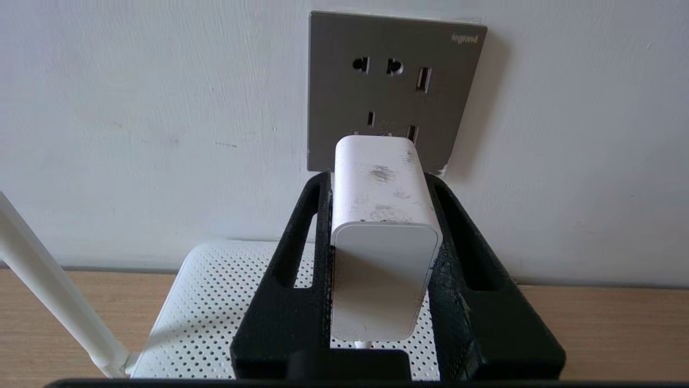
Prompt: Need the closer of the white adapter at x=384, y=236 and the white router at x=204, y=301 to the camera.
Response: the white adapter

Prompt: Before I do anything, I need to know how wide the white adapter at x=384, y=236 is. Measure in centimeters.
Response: 2.8 centimeters

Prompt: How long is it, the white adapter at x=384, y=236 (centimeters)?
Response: 6.7 centimeters

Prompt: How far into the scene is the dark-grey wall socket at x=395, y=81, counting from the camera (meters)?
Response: 0.176 meters

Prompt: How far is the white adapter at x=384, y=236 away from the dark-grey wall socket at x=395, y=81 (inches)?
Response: 4.5 inches

